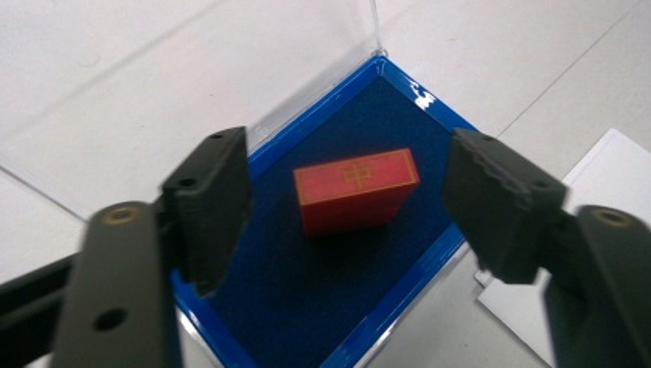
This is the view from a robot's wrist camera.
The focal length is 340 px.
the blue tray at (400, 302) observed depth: 0.118m
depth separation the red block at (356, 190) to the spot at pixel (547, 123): 0.065m
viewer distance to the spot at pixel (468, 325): 0.128m
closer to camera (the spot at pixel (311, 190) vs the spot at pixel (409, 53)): the spot at pixel (311, 190)
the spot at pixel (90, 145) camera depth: 0.156m
